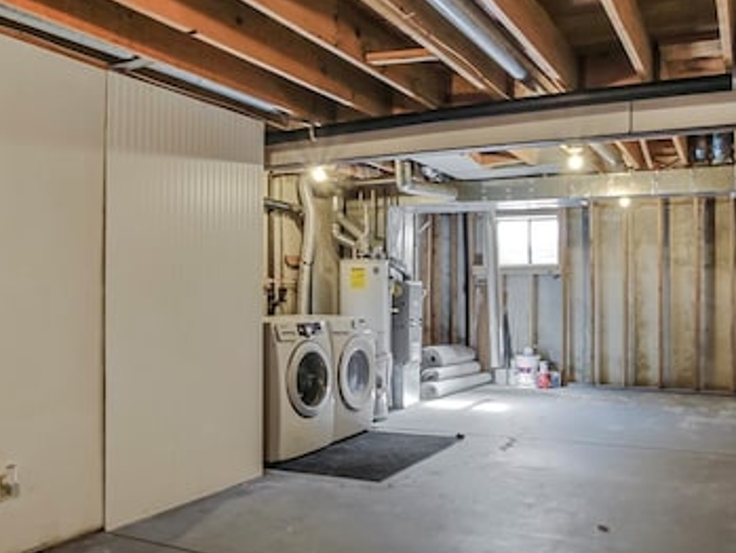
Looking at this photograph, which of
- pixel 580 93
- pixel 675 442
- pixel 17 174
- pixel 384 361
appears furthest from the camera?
pixel 384 361

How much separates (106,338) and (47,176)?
2.80 ft

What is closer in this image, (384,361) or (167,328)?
(167,328)

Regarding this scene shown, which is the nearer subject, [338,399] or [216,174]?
[216,174]

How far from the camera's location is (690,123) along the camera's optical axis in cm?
361

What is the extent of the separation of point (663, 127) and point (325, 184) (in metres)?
4.05

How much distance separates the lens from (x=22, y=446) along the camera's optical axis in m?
3.10

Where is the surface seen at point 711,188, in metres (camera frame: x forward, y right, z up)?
(6.44, 3.35, 0.85)

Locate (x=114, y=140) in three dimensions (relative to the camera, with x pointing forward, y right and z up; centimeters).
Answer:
(354, -131, 70)

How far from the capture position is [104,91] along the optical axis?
11.5 ft

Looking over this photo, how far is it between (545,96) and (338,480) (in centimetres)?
270

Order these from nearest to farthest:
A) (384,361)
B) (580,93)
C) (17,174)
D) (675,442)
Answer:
(17,174) → (580,93) → (675,442) → (384,361)

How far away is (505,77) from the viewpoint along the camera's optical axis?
3.93 m

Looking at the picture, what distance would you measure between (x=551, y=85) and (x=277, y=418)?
286 centimetres

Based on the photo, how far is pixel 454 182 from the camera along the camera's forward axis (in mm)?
7503

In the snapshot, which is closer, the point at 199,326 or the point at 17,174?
the point at 17,174

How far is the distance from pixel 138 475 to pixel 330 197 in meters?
4.15

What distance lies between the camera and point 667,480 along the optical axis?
13.8 ft

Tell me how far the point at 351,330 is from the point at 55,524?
2.91 m

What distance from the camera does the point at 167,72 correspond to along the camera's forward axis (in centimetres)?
382

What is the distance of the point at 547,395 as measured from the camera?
7.64 metres

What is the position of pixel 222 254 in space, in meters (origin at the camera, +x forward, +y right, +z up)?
(4.16, -0.89, 0.13)

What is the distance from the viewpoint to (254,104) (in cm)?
439
